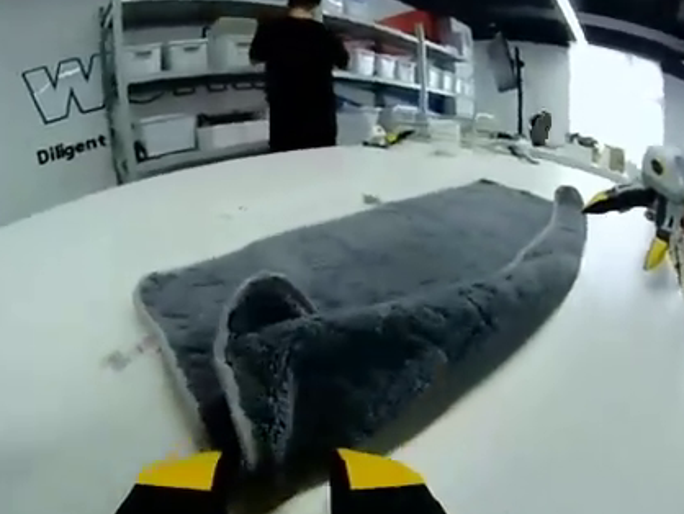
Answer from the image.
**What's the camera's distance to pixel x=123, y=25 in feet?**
About 5.8 feet from the camera.

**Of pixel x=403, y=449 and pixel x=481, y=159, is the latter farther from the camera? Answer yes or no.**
Yes.

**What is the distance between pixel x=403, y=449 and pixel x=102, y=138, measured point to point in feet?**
That's roughly 8.8 feet.

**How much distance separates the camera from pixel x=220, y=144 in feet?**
Approximately 7.1 feet.

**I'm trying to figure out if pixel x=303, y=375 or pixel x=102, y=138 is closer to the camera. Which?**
Pixel x=303, y=375 is nearer the lens.

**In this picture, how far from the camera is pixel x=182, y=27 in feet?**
Approximately 7.0 feet.

